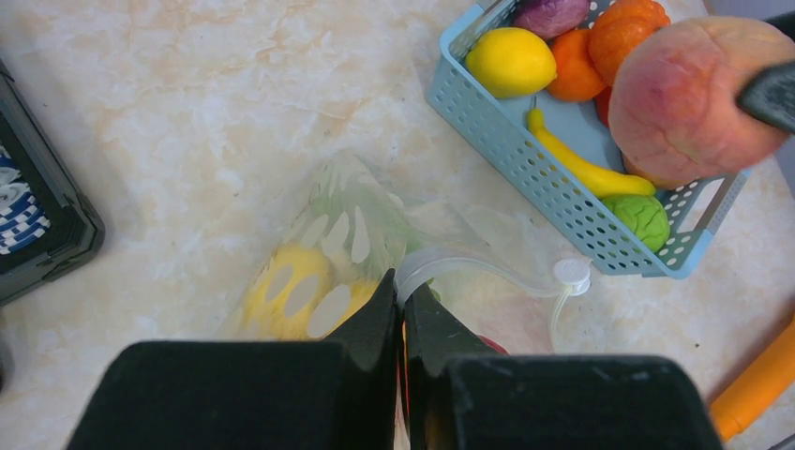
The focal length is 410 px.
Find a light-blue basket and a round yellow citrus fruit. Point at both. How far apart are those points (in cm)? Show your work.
Light-blue basket: at (484, 117), depth ≈ 36.5 cm
Round yellow citrus fruit: at (509, 61), depth ≈ 38.7 cm
Difference in the image plane ≈ 6.7 cm
Depth difference = 38.7 − 36.5 = 2.2 cm
Straight-line distance = √(difference in the image plane² + depth difference²) = √(6.7² + 2.2²) = 7.1 cm
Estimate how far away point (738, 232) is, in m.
0.48
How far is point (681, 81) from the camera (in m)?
0.14
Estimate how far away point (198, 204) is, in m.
0.34
